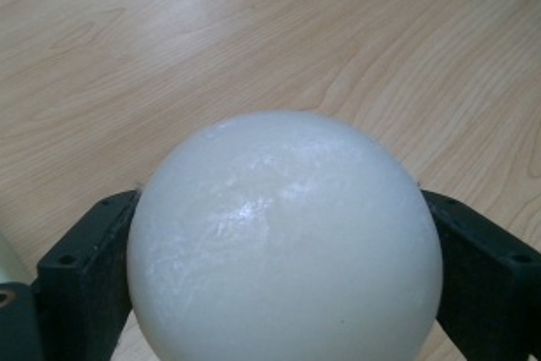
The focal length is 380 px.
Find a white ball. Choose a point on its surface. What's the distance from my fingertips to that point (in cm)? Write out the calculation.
Where the fingertips would meet: at (267, 217), depth: about 11.4 cm
White ball: at (284, 256), depth: about 6.7 cm
Ahead = object depth - fingertip depth = 6.7 - 11.4 = -4.7 cm
Right of the fingertips: about -0.1 cm
Down from the fingertips: about 0.4 cm
Distance = sqrt(ahead^2 + right^2 + down^2) = sqrt((-4.7)^2 + (-0.1)^2 + 0.4^2) = 4.7 cm
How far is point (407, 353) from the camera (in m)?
0.071
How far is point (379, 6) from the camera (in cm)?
28.3
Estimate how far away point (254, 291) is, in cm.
6.6
